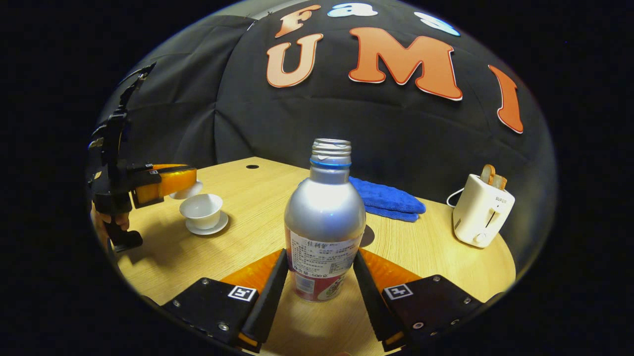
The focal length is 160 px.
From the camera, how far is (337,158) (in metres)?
0.09

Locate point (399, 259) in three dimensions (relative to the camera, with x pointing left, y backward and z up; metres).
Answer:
(-0.144, -0.224, -0.155)

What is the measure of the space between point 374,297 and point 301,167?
609mm

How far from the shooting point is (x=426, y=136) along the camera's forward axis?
376 millimetres

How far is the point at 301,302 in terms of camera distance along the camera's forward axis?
141 millimetres

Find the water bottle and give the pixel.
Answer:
(323, 222)

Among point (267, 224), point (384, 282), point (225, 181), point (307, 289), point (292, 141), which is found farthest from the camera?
point (292, 141)

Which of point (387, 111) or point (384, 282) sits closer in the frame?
point (384, 282)

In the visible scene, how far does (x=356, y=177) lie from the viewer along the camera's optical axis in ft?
1.83

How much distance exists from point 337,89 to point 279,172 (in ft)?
1.30

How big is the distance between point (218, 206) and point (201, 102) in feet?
2.66

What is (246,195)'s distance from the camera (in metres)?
0.39

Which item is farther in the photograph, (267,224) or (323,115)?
(323,115)

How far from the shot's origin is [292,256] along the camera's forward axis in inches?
4.25

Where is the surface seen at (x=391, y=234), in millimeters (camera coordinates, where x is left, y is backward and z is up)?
(-156, -298, -125)

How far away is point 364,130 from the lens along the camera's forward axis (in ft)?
1.54

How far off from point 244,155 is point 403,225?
0.78 meters

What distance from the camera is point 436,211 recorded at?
39.6 cm
